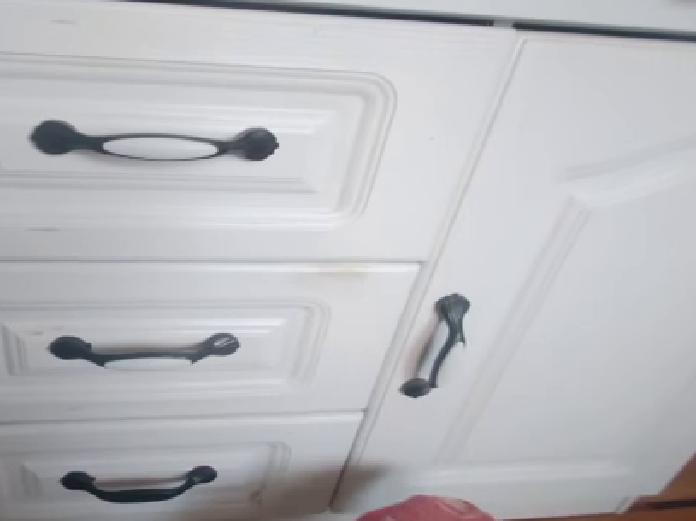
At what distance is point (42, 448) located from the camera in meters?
0.42

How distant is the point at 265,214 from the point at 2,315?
21.0 cm

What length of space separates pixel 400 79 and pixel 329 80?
41 millimetres

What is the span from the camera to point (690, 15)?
34.5 cm

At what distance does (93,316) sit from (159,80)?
0.722 feet

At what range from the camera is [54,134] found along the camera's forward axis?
252 millimetres

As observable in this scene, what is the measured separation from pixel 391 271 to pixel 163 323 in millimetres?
177

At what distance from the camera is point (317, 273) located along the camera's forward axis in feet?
1.29

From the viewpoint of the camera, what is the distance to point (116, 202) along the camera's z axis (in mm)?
303

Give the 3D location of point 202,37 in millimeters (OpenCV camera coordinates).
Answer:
(-75, -155, 260)

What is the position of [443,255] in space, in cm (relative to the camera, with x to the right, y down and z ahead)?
(6.4, -0.6, 42.2)

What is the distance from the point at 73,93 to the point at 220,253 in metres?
0.16

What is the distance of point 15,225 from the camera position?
28.7 cm

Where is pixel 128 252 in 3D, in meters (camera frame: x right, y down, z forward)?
(-0.145, -0.007, 0.330)

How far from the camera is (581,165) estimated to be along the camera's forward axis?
1.353 feet

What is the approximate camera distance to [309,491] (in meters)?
0.57

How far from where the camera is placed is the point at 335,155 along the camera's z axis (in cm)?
33.8
